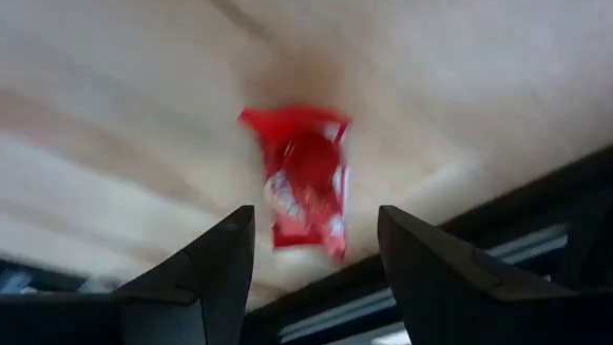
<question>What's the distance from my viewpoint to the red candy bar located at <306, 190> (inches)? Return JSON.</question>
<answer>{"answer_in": 4.4}</answer>
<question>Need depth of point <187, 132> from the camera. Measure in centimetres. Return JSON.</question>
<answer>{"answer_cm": 11.9}</answer>
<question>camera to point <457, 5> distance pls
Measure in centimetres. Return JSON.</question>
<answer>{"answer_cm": 8.8}</answer>
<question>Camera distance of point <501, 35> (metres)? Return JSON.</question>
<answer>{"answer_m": 0.095}</answer>
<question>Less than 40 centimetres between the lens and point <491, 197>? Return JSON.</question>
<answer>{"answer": true}</answer>
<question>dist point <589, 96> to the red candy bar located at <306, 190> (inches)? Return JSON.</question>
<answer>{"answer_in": 3.8}</answer>
